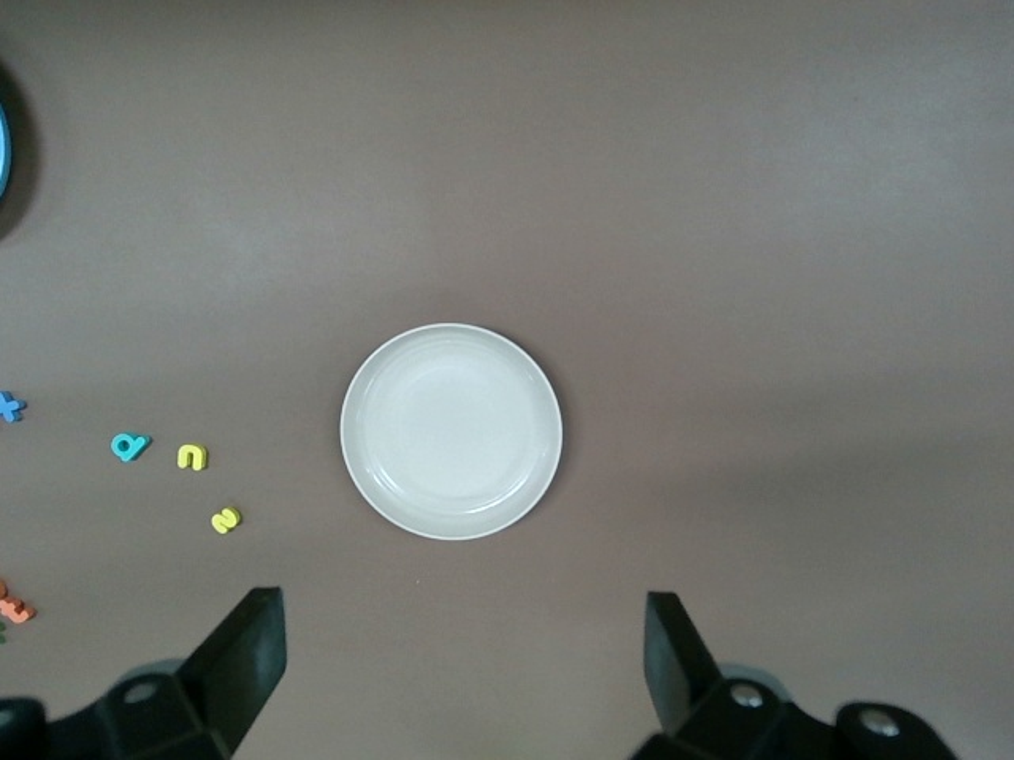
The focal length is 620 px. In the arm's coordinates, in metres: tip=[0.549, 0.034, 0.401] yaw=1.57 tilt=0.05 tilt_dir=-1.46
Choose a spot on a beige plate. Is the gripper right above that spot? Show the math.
Beige plate: at (452, 431)
Spot straight below the gripper: (516, 395)
Offset right in the picture ≈ -0.060 m
Offset up in the picture ≈ -0.034 m
Picture right, in the arm's axes = (cos(yaw), sin(yaw)) = (cos(1.57), sin(1.57)) = (0.001, 1.000)
Picture up, in the arm's axes = (-sin(yaw), cos(yaw)) = (-1.000, 0.001)
Move = offset right * picture right + offset up * picture up = -0.060 * (0.001, 1.000) + (-0.034) * (-1.000, 0.001) = (0.034, -0.060) m
Target = tip + move = (0.549, 0.034) + (0.034, -0.060) = (0.583, -0.026) m
Distance to move = sqrt(0.034^2 + (-0.060)^2) = 0.069 m
Lined up (within 0.02 m)? 0.069 >= 0.02, so no
